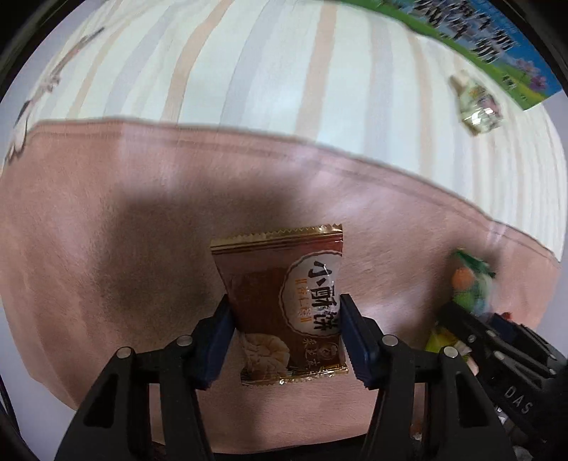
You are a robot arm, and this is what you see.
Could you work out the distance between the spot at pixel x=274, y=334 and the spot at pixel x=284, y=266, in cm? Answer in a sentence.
The spot at pixel x=284, y=266 lies at a distance from the spot at pixel x=274, y=334 of about 3.4 cm.
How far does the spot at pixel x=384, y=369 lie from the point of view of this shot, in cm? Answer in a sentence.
In this image, the depth of the spot at pixel x=384, y=369 is roughly 6.2 cm.
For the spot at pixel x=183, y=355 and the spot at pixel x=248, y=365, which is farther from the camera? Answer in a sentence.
Comparing the spot at pixel x=248, y=365 and the spot at pixel x=183, y=355, the more distant object is the spot at pixel x=248, y=365.
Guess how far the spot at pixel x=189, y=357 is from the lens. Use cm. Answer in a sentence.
Along the camera's viewing axis, the spot at pixel x=189, y=357 is 6.6 cm out.
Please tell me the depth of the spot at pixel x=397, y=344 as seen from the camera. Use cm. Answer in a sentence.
Judging by eye, the spot at pixel x=397, y=344 is 6.9 cm from the camera.
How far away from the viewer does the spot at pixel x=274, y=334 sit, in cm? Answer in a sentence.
From where the picture was taken, the spot at pixel x=274, y=334 is about 9.6 cm away.
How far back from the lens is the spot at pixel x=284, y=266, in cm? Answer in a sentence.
In camera coordinates, the spot at pixel x=284, y=266 has a depth of 9.1 cm.
